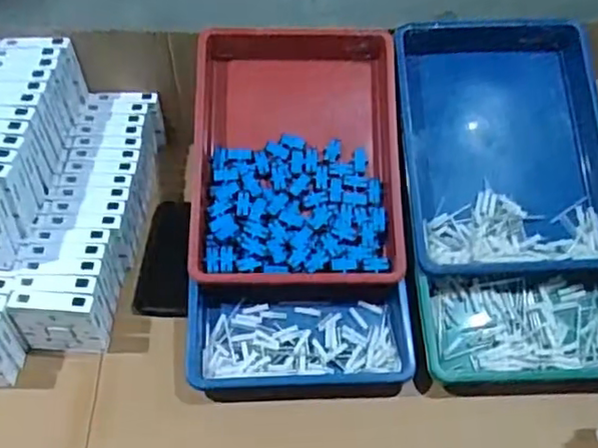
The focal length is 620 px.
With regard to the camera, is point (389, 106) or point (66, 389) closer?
point (66, 389)

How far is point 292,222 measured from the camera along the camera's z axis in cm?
71.2

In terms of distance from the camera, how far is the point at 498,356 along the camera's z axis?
2.209 ft

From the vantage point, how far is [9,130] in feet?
2.192

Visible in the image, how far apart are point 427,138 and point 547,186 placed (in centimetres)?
15.2

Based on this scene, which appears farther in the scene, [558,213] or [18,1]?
[18,1]

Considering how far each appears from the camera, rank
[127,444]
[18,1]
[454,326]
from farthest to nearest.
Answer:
[18,1] > [454,326] > [127,444]

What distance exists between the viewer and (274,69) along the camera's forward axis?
786 mm

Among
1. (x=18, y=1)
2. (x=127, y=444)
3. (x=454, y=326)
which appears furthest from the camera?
(x=18, y=1)

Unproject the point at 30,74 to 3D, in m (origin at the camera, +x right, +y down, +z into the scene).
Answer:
(-0.316, -0.176, 0.729)

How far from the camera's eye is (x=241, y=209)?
714 millimetres

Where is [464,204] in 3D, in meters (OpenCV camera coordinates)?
(0.194, -0.023, 0.733)

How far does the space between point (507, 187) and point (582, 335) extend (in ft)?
0.610

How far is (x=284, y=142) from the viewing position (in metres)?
0.751

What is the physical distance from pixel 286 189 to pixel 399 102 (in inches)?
6.55

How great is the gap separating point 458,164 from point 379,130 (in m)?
0.107

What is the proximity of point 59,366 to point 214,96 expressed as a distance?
36.1 cm

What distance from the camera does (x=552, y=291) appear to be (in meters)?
0.714

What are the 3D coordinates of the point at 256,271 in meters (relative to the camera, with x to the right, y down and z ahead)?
(-0.047, 0.053, 0.693)

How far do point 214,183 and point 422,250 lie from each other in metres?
0.249

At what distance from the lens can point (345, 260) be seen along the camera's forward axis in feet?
2.289

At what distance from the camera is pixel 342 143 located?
0.746 metres

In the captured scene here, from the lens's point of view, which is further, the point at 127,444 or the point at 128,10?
the point at 128,10
